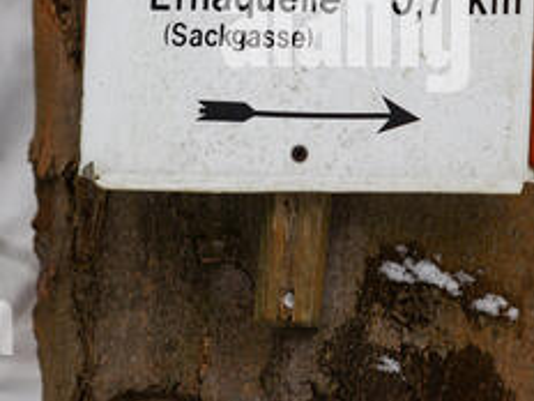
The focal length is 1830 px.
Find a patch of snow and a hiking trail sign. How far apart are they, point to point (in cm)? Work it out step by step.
Patch of snow: at (424, 275), depth ≈ 99.8 cm
Hiking trail sign: at (321, 12), depth ≈ 99.1 cm
Offset in the image plane ≈ 15.4 cm
Depth offset = 99.8 − 99.1 = 0.7 cm
Total distance = √(offset in the image plane² + depth offset²) = √(15.4² + 0.7²) = 15.4 cm
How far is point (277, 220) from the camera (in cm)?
100.0
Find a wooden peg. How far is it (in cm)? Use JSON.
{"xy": [293, 261], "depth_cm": 99.2}
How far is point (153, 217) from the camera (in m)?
1.02
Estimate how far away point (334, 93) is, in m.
0.99
